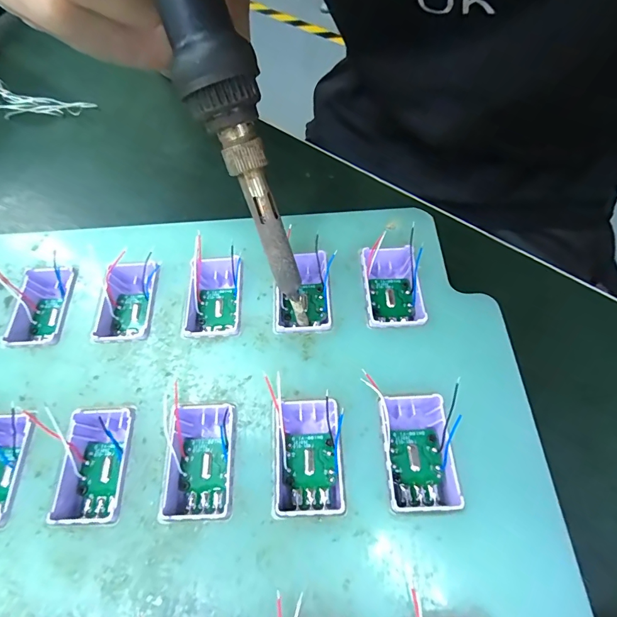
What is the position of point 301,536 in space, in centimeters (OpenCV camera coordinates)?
(-0.2, 6.1, 10.6)

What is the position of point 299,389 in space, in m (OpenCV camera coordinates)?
(-0.003, 0.026, 0.124)

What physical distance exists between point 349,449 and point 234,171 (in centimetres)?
8.8

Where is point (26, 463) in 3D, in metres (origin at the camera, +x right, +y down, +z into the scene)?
(-0.085, 0.047, 0.117)

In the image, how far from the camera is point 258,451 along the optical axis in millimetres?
116

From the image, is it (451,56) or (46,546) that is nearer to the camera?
(46,546)

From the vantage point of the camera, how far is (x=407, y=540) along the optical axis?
105 millimetres

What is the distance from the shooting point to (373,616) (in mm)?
98

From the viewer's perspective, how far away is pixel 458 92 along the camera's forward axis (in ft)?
0.980

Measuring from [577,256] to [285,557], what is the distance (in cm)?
38.6

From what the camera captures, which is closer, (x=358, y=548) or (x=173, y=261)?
(x=358, y=548)

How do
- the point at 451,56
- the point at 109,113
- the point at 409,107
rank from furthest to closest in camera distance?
the point at 409,107, the point at 451,56, the point at 109,113

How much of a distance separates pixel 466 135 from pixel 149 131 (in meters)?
0.251

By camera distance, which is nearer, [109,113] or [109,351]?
[109,351]

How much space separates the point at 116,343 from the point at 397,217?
11.4cm

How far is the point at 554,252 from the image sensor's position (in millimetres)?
365

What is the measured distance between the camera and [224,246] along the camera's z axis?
0.510 ft

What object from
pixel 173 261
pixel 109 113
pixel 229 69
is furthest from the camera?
pixel 109 113

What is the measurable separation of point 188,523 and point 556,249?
38.5 centimetres

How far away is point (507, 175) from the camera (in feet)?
1.118

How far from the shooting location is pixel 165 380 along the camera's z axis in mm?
127

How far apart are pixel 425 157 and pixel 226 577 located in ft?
1.110

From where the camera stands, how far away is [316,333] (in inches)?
5.21
